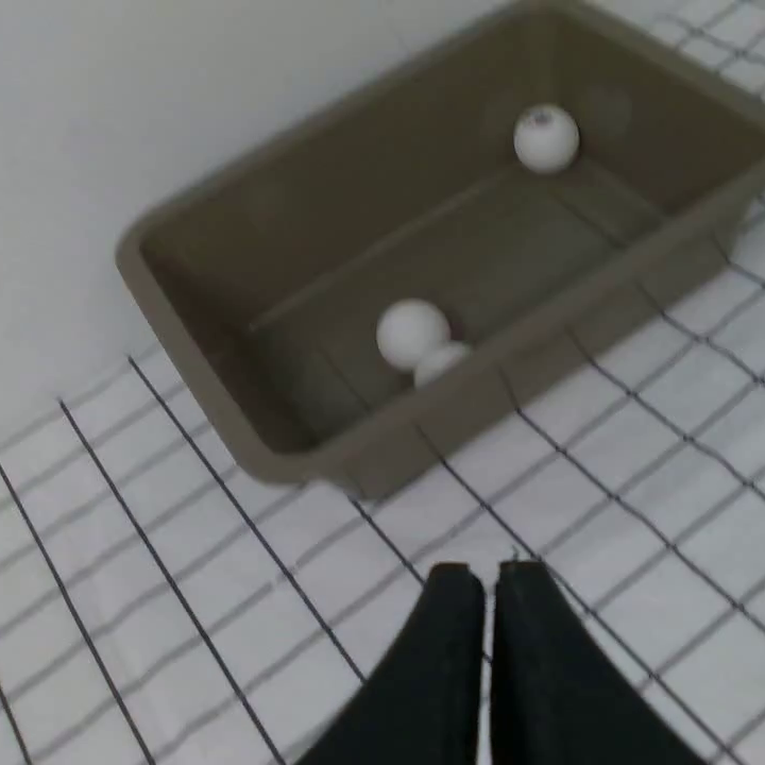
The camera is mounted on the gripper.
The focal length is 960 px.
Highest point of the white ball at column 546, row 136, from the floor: 2 inches.
